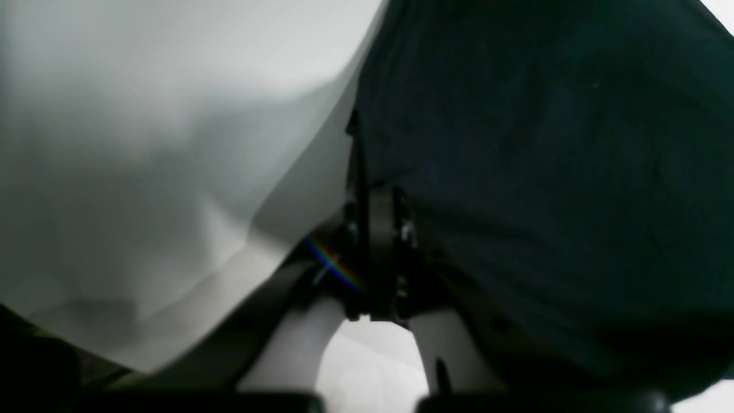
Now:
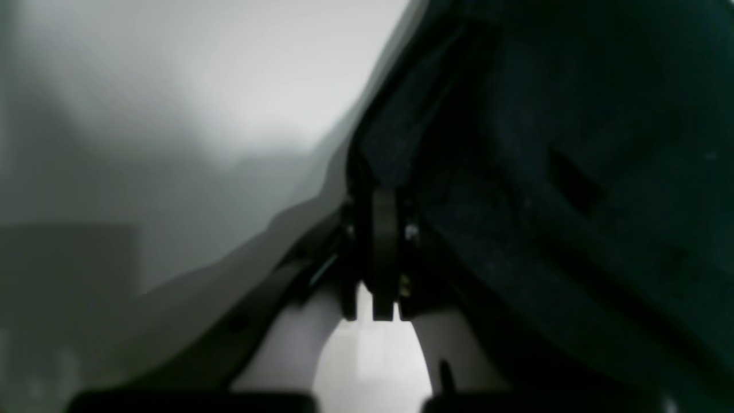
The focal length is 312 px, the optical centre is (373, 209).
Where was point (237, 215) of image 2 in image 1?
[225, 185]
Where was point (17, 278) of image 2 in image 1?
[96, 230]
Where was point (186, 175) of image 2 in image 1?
[193, 163]
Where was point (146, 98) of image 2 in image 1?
[169, 120]
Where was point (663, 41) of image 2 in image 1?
[504, 50]
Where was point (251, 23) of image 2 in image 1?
[228, 72]
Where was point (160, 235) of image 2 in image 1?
[179, 200]
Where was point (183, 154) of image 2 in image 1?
[191, 151]
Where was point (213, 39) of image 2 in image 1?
[206, 83]
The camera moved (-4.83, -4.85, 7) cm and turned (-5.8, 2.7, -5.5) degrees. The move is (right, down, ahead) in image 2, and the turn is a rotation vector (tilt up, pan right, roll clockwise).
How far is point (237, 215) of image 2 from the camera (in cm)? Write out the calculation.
Same point in image 1: (225, 185)
Lens distortion: small
Corrected for the turn = (225, 185) rotated by (5.8, -2.7, 5.5) degrees = (209, 136)
Disparity in y = 136 - 215 = -79 px
Pixels from centre = 136 - 209 = -73 px
Depth = (focal length * move down - pixels from centre * move ahead) / disparity = (312 * (-4.85) - (-73) * 7) / (-79) = (-1513.2 - (-511)) / (-79) = -1002.2 / (-79) = 12.7 cm
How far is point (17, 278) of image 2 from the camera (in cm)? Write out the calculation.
Same point in image 1: (96, 230)
Lens distortion: too large to triangulate
Depth: about 11.2 cm
